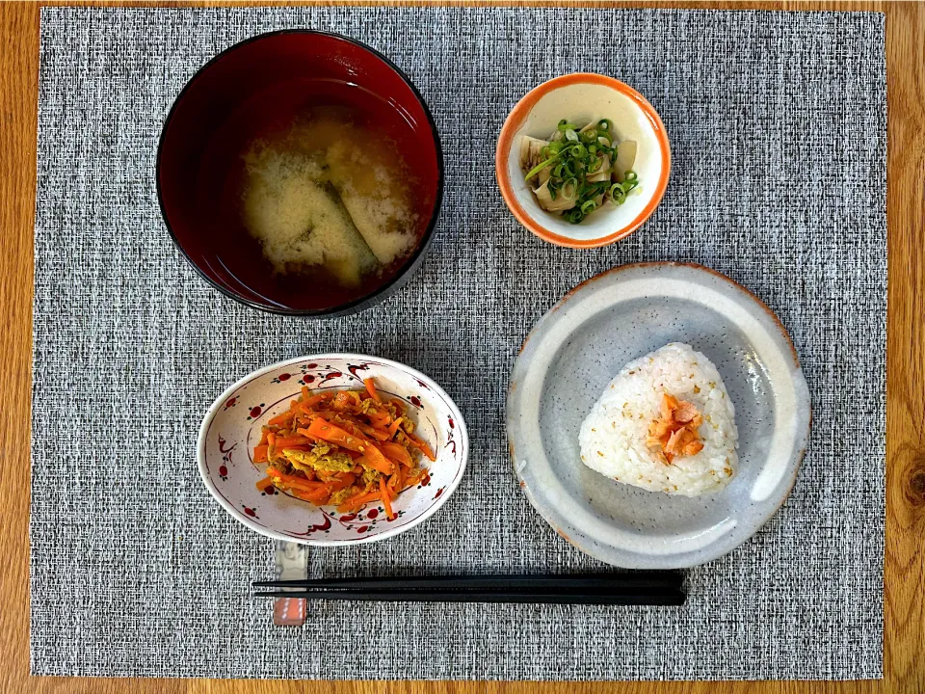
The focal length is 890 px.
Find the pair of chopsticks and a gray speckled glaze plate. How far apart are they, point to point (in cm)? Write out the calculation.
Pair of chopsticks: at (493, 589), depth ~ 45.7 cm
Gray speckled glaze plate: at (599, 356), depth ~ 46.2 cm
Offset in the image plane ~ 13.2 cm
Depth offset = 46.2 - 45.7 = 0.5 cm
Total distance = sqrt(offset in the image plane**2 + depth offset**2) = sqrt(13.2**2 + 0.5**2) = 13.2 cm
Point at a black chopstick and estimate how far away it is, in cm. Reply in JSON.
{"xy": [493, 583], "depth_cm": 45.8}
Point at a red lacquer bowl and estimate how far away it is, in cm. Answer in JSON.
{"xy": [246, 117], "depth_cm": 42.9}
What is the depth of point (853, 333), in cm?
47.1
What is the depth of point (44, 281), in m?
0.48
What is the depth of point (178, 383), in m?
0.47
